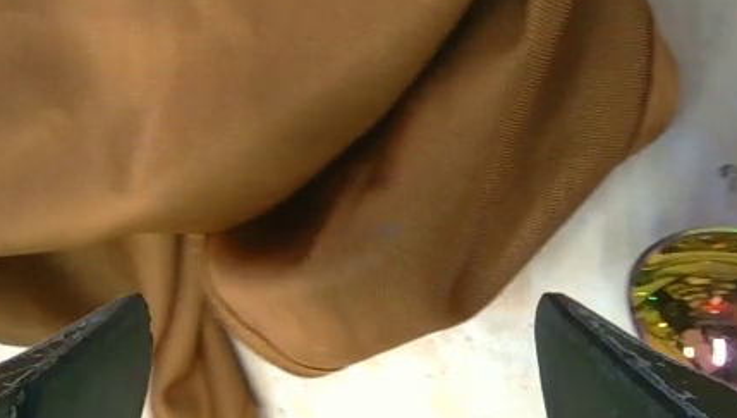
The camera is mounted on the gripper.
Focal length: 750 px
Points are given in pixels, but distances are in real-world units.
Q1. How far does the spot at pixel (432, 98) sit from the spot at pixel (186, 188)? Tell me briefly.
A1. I'd say 61 mm.

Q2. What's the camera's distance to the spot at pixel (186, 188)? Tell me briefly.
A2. Close to 163 mm.

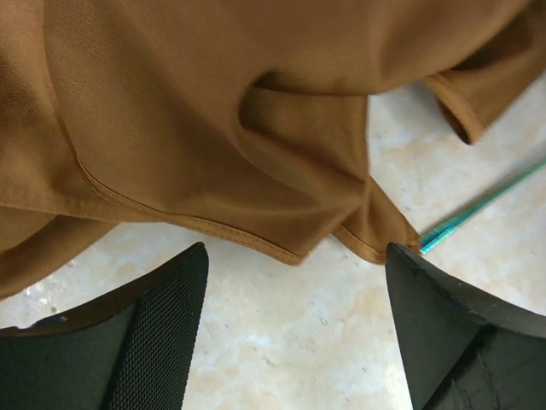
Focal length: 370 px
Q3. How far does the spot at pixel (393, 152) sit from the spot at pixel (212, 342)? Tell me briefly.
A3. I'd say 147 mm.

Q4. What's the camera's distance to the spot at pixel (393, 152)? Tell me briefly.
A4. Close to 209 mm.

